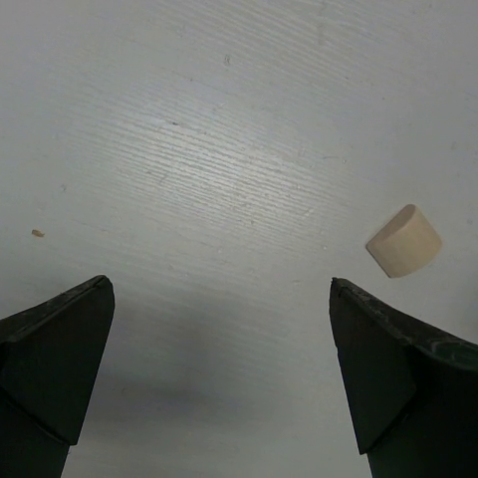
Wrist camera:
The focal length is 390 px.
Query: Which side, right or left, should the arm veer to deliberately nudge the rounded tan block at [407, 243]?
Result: right
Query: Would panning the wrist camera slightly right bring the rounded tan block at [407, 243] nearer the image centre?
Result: yes
